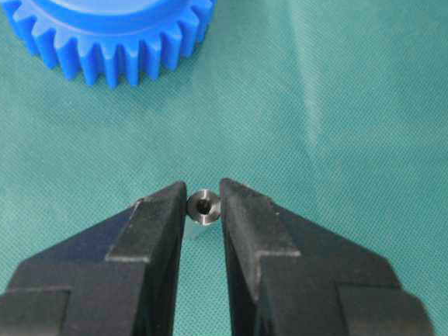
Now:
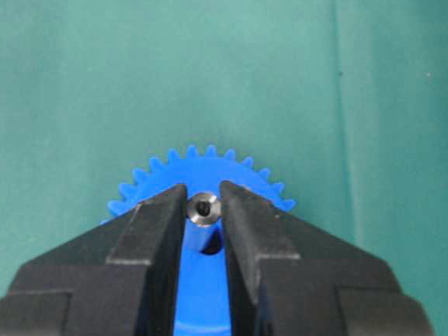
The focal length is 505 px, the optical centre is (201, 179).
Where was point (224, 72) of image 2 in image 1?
out of view
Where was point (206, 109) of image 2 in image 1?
out of view
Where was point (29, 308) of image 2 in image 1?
on the gripper
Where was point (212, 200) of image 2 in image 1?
moved
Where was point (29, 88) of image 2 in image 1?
out of view
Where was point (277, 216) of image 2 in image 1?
on the gripper
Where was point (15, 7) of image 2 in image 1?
out of view
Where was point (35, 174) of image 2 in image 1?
out of view
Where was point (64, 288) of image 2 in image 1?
on the gripper
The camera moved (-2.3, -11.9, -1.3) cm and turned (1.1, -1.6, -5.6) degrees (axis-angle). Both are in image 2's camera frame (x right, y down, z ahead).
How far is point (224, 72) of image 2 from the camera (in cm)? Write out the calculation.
Same point in image 1: out of view, so can't triangulate
Estimated depth ≈ 26.4 cm
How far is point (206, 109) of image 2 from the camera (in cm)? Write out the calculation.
Same point in image 1: out of view, so can't triangulate
Estimated depth ≈ 25.6 cm
